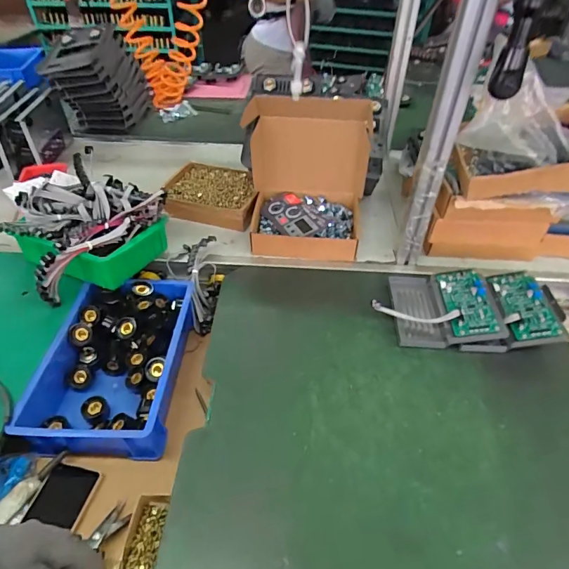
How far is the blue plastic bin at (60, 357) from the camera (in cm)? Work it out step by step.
Edge pixels: (4, 428), (166, 429)
Actual size ~ 26.7 cm
Apparent size = sqrt((166 - 4)**2 + (429 - 428)**2) = 162 px
Focal length ~ 400 px
Distance from the camera = focal length * actual size / apparent size = 400 * 26.7 / 162 = 65.9 cm
